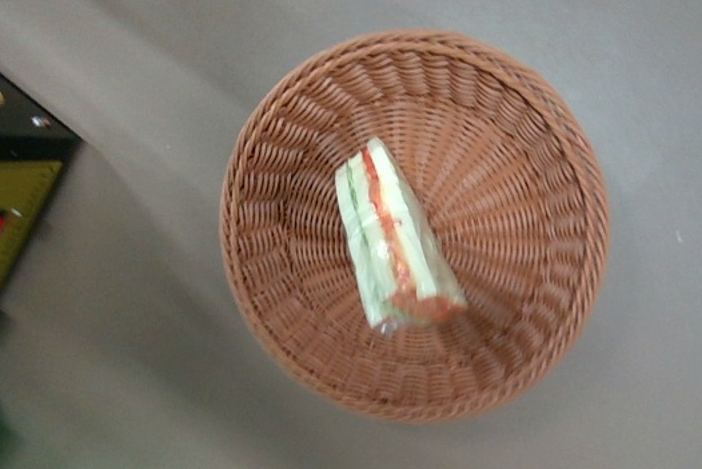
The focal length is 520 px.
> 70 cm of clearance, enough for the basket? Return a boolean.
true
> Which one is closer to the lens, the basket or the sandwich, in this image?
the sandwich
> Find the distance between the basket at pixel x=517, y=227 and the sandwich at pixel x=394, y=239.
around 12.0 cm
